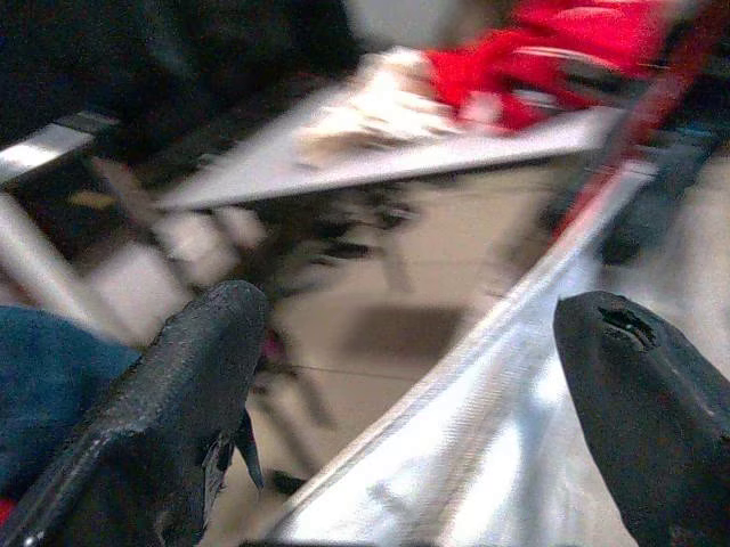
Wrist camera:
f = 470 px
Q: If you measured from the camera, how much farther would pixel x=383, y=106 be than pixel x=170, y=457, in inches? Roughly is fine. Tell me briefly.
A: About 29 in further away.
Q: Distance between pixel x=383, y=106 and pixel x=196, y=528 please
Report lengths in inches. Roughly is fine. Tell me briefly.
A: Just about 31 in.
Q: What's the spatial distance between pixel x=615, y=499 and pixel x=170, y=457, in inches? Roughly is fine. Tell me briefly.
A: Approximately 3 in.
